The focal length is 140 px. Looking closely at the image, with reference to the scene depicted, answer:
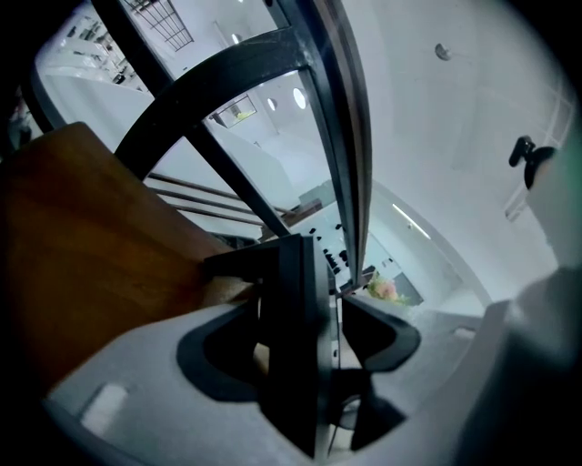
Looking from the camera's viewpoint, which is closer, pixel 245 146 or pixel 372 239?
pixel 245 146

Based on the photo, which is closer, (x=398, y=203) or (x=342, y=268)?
(x=398, y=203)

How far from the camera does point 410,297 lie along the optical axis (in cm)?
341.0

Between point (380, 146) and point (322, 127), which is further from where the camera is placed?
point (380, 146)

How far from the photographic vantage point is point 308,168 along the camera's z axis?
4.31 m

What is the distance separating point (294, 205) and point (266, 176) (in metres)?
1.09

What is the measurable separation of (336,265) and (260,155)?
13.482 ft

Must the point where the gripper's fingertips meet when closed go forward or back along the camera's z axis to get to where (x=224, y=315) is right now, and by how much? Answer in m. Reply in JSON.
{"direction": "back", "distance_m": 0.033}

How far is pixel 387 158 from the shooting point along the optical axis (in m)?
2.64

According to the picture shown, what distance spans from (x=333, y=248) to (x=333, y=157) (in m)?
4.87

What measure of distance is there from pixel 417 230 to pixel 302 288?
16.345 feet

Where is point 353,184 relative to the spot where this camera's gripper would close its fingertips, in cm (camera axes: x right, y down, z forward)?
(14.5, -18.1, 22.2)

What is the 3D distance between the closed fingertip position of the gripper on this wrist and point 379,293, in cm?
79.6

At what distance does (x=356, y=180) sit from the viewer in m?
0.32

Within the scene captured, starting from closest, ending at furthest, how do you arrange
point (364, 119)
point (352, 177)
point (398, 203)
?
point (364, 119) → point (352, 177) → point (398, 203)

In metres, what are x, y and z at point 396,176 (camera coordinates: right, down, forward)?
(2.124, -1.197, 2.383)

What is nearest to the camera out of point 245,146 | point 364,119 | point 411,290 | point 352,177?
point 364,119

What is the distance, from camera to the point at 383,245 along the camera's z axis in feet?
14.31

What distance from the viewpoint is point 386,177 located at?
8.097 feet

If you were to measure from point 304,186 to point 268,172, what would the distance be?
2519mm

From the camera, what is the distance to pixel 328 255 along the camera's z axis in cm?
482.3

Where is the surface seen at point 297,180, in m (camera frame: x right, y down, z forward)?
(0.097, -1.709, 4.307)

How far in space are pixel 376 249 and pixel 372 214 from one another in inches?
50.51

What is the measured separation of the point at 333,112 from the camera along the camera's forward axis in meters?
0.20

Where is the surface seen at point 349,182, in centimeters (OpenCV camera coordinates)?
(14.1, -13.1, 32.9)

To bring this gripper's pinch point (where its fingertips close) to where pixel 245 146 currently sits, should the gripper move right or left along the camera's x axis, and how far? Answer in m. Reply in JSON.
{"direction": "left", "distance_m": 0.643}

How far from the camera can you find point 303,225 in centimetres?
542.4
